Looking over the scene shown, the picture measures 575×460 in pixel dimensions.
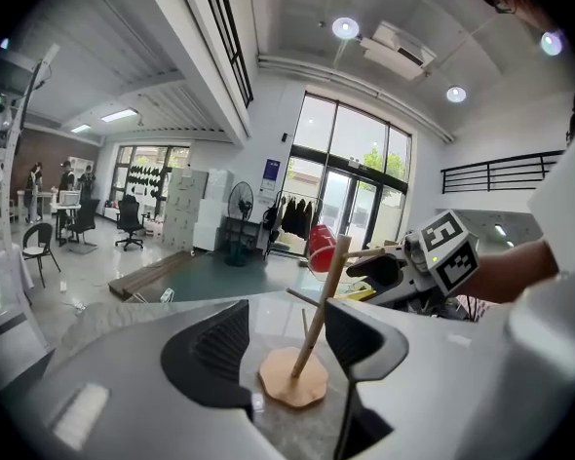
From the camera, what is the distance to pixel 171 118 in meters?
2.19

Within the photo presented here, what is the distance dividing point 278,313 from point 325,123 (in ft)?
14.09

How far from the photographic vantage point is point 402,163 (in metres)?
3.50

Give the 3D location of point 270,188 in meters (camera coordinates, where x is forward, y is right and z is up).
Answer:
(3.166, -0.379, 0.920)

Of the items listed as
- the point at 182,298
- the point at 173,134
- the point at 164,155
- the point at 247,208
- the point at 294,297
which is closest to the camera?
the point at 294,297

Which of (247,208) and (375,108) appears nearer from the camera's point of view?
(247,208)

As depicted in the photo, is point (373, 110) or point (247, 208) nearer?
point (247, 208)

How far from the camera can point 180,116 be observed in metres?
2.16

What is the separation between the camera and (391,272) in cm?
22.2

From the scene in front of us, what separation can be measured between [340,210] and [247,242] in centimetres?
243.2

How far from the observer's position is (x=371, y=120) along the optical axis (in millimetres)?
3346

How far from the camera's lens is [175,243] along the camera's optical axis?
8.967ft

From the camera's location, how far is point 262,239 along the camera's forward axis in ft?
10.86

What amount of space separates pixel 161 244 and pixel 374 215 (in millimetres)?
5356

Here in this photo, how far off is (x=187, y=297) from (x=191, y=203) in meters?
2.06

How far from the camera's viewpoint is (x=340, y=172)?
11.515ft

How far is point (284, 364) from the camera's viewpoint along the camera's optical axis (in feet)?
0.91

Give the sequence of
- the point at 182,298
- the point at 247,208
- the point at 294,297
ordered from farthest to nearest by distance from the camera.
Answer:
the point at 247,208, the point at 182,298, the point at 294,297

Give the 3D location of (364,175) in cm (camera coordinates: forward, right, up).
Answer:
(348.9, 205.0, 143.1)

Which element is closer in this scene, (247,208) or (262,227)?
(247,208)

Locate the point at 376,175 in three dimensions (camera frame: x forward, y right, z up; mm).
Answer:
(3491, 2420, 1466)

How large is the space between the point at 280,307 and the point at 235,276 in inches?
71.52

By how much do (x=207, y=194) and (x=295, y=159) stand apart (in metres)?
2.19
